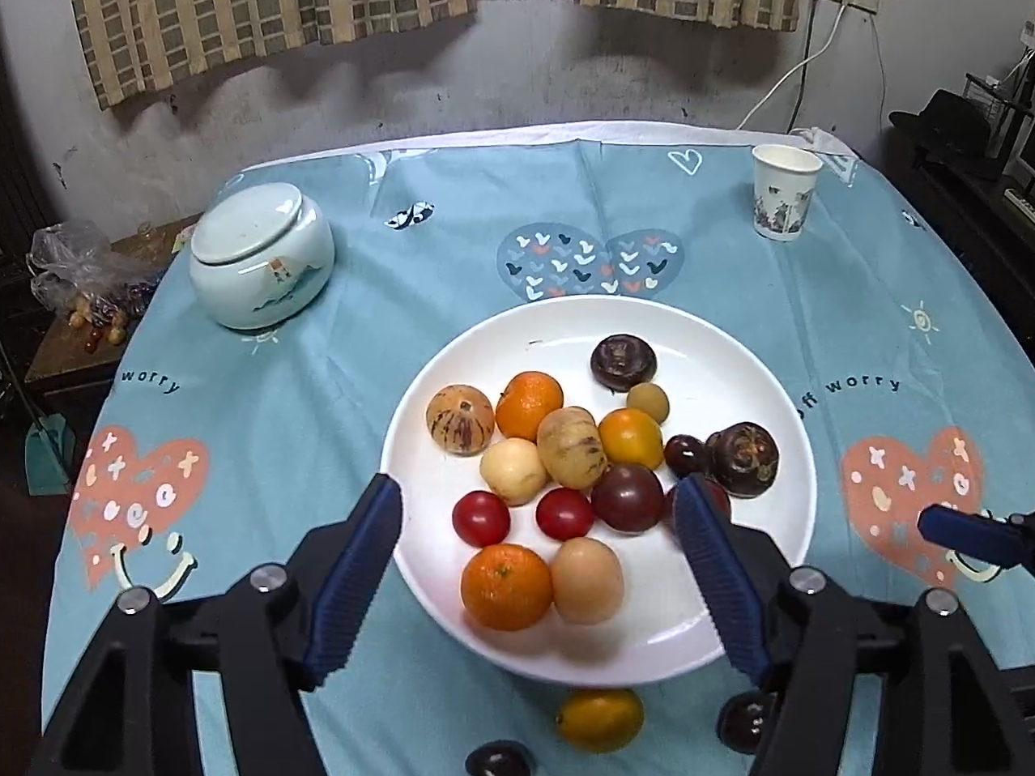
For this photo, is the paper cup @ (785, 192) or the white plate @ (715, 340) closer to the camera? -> The white plate, by the look of it.
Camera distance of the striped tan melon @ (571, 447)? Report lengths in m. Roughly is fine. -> 0.25 m.
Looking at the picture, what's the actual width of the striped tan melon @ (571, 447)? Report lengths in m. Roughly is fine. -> I'd say 0.03 m.
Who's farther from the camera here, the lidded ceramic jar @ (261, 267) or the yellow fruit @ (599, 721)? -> I'd go with the lidded ceramic jar.
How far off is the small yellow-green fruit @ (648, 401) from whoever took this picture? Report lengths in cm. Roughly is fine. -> I'd estimate 30 cm.
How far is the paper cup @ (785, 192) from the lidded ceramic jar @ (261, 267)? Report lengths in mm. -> That's roughly 461 mm.
